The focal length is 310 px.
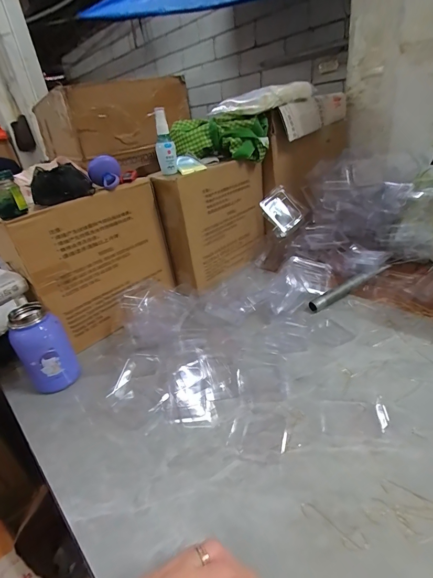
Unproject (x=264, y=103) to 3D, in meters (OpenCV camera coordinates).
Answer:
(0.104, -0.399, 0.676)

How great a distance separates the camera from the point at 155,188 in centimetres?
66.1

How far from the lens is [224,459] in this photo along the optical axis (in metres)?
0.386

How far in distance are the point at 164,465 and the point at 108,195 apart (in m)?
0.463

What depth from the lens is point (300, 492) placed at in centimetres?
34.4

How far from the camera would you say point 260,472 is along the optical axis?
36.8 centimetres

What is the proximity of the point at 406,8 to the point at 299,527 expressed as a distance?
1098mm

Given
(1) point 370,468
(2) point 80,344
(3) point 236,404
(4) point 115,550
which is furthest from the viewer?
(2) point 80,344

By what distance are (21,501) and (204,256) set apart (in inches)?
26.48

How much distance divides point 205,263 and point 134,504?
490 millimetres

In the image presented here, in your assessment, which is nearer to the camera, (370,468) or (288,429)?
(370,468)

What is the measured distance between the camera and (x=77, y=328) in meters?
0.605

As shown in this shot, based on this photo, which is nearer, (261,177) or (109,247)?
(109,247)

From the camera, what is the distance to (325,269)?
694mm

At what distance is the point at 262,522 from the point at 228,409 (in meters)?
0.150

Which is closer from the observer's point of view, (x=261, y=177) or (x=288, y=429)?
(x=288, y=429)

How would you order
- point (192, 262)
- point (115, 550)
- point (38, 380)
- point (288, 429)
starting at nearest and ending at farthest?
1. point (115, 550)
2. point (288, 429)
3. point (38, 380)
4. point (192, 262)

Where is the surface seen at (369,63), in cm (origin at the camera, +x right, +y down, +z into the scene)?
(41.5, -61.1, 85.2)

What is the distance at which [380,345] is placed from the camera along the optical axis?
1.732 feet

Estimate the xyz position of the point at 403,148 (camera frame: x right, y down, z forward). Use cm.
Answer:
(50.9, -38.1, 85.3)

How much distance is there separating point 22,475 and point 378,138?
121.6 cm

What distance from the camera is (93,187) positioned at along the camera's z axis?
0.576 meters

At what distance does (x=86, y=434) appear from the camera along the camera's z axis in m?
0.448
